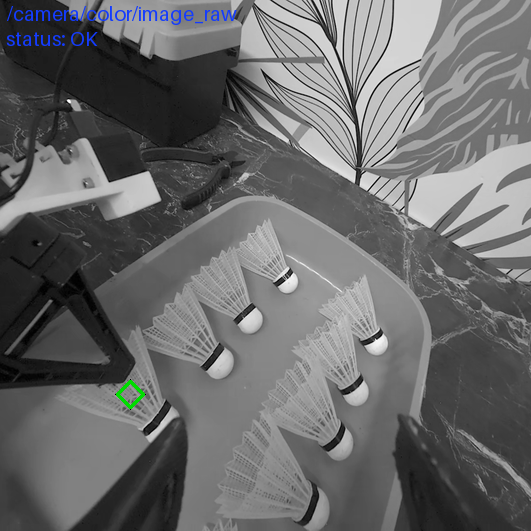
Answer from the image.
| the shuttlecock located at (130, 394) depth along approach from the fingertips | 89 mm |
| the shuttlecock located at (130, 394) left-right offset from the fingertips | left by 117 mm |
